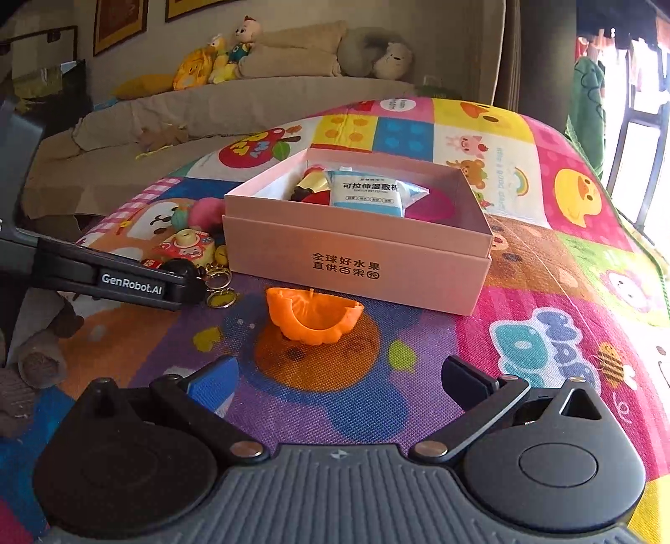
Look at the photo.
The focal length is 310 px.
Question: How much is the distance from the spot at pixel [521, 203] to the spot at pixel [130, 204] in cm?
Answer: ~60.8 centimetres.

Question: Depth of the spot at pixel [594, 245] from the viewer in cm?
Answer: ~37.2 centimetres.

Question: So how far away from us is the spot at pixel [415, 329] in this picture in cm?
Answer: ~21.0 centimetres.

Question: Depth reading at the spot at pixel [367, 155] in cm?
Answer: ~36.1 centimetres.

